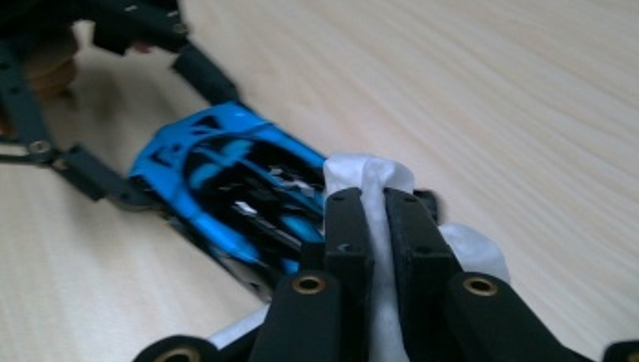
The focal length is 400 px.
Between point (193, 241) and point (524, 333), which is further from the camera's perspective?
point (193, 241)

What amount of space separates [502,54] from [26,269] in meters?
0.288

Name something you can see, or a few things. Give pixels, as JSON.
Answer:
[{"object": "white wipe", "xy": [358, 168]}]

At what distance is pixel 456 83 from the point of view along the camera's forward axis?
0.789 feet

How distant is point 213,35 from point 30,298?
0.197 metres

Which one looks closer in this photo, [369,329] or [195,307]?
[369,329]

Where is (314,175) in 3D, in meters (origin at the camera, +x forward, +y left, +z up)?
(0.171, 0.002, 0.002)

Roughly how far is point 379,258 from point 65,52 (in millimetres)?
206

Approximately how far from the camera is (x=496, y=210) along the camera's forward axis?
0.607 feet

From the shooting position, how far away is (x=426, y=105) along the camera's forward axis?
0.230m

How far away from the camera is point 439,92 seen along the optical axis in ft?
0.777

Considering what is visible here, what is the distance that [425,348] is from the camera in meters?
0.074

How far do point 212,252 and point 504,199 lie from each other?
0.136 m

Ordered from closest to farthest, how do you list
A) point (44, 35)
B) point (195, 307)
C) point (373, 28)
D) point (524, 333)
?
point (524, 333), point (195, 307), point (44, 35), point (373, 28)

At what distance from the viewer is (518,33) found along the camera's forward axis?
0.880 ft

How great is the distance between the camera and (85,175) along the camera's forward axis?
168 millimetres

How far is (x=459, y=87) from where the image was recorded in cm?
23.9

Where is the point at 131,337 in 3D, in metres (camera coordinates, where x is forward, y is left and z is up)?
(0.159, 0.075, -0.062)
